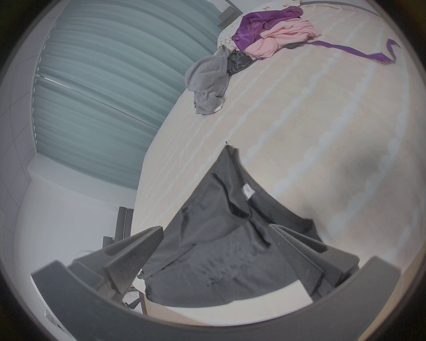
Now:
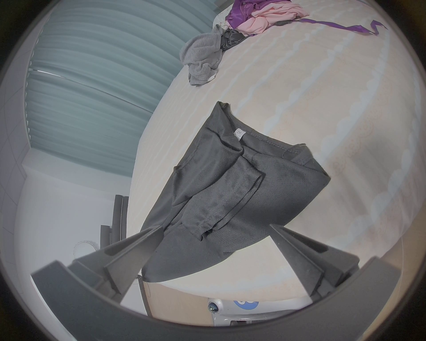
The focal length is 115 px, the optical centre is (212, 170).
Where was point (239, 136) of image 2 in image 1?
[248, 195]
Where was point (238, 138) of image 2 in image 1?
[247, 197]
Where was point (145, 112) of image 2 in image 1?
[150, 128]
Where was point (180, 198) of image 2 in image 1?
[187, 243]
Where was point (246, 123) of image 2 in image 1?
[255, 180]
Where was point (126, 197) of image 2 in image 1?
[130, 210]
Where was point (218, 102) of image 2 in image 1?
[226, 147]
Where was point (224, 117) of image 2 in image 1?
[232, 167]
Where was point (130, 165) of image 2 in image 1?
[135, 178]
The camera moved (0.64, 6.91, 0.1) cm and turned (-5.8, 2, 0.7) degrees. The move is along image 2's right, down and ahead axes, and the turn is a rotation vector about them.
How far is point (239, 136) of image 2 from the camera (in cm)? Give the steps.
Same point in image 1: (248, 195)
Lens distortion: small
Without the rotation = (248, 195) rotated by (5.8, -2, -0.7) degrees = (243, 182)
Shift in y = 182 - 136 = 46 px
Pixels from centre = 182 - 170 = 12 px
Depth = (focal length * move down - pixels from centre * move ahead) / shift = (115 * 6.91 - 12 * 0.1) / 46 = (794.65 - 1.2) / 46 = 793.45 / 46 = 17.2 cm
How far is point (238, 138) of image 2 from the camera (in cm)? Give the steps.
Same point in image 1: (247, 197)
Lens distortion: small
Without the rotation = (247, 197) rotated by (5.8, -2, -0.7) degrees = (242, 184)
Shift in y = 184 - 138 = 46 px
Pixels from centre = 184 - 170 = 14 px
Depth = (focal length * move down - pixels from centre * move ahead) / shift = (115 * 6.91 - 14 * 0.1) / 46 = (794.65 - 1.4) / 46 = 793.25 / 46 = 17.2 cm
